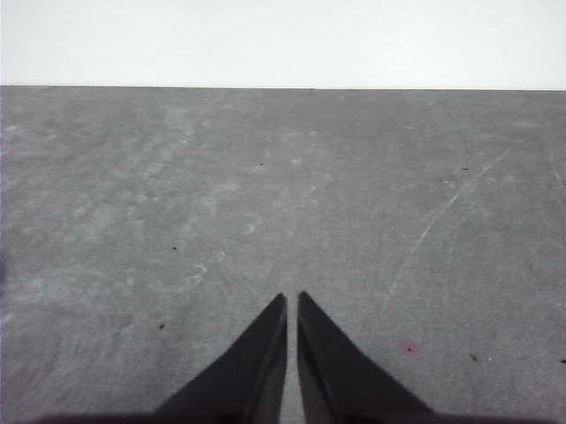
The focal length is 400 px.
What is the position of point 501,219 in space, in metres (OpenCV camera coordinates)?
(0.191, 0.008, 0.361)

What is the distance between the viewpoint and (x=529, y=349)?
0.247 meters

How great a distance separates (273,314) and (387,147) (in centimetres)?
42.0

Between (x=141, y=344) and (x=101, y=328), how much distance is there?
0.109 feet

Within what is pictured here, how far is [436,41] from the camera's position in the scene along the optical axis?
0.631 meters

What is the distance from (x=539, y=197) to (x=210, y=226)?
0.316 m

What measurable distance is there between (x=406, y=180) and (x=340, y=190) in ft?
0.241

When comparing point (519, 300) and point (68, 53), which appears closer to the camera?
point (519, 300)

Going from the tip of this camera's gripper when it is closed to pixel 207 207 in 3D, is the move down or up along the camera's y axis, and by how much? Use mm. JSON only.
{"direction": "up", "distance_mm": 33}

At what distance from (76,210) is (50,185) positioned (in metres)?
0.069

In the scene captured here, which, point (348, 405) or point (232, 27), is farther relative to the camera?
point (232, 27)

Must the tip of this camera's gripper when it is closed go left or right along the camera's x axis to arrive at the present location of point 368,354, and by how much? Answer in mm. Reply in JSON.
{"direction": "right", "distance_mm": 47}

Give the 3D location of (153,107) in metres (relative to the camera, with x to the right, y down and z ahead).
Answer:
(-0.214, -0.163, 0.628)

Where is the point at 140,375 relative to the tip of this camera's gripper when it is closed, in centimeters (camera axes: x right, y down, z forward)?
(-8.9, 6.7, 11.2)

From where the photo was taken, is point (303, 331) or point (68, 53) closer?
point (303, 331)

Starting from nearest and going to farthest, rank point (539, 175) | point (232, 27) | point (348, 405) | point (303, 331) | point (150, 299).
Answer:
point (348, 405) → point (303, 331) → point (150, 299) → point (539, 175) → point (232, 27)

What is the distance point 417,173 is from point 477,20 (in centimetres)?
33.6

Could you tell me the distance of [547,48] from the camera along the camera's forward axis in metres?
0.620

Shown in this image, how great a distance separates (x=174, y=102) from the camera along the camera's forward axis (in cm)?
64.3

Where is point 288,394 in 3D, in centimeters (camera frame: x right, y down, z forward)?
(-0.1, 10.3, 22.4)

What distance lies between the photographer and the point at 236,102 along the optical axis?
64.3 centimetres

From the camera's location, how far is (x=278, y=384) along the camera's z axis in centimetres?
10.0

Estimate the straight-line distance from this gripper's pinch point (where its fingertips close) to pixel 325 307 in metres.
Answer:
0.160

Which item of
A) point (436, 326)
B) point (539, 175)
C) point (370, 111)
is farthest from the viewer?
point (370, 111)

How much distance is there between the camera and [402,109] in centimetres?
59.9

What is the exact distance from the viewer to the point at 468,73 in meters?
0.655

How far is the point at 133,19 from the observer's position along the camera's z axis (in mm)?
655
